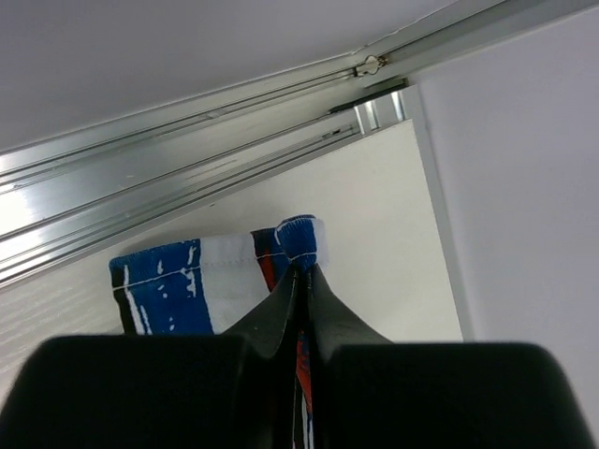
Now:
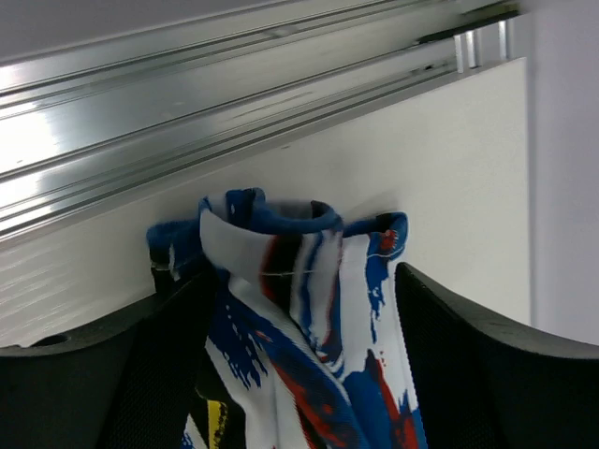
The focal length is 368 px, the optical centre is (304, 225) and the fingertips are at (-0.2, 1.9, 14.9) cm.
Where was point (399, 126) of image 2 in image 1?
[313, 181]
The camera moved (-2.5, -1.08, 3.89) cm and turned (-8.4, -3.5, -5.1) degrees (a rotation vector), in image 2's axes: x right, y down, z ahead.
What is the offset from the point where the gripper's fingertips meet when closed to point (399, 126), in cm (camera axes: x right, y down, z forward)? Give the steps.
Same point in image 1: (313, 181)
Lens distortion: small
With the camera's turn undone = (313, 181) rotated by (8.4, 3.5, 5.1) degrees = (343, 127)
Shift in x = 343 - 399 = -56 px
Pixels from centre = 343 - 304 = 39 px
Depth = (focal length · move right - pixels from centre · move ahead) / shift = (368 · (-2.5) - 39 · 3.89) / (-56) = (-920 - 151.71) / (-56) = -1071.71 / (-56) = 19.1 cm
Right of the camera = (x - centre x) · depth / focal length = (399 - 304) · 19.1 / 368 = 4.9 cm
Down from the camera = (y - centre y) · depth / focal length = (126 - 225) · 19.1 / 368 = -5.1 cm
Offset = (right, down, depth) - fingertips = (4.9, -5.1, 19.1) - (-0.2, 1.9, 14.9) = (5.1, -7.0, 4.2) cm
Between the fingers? no
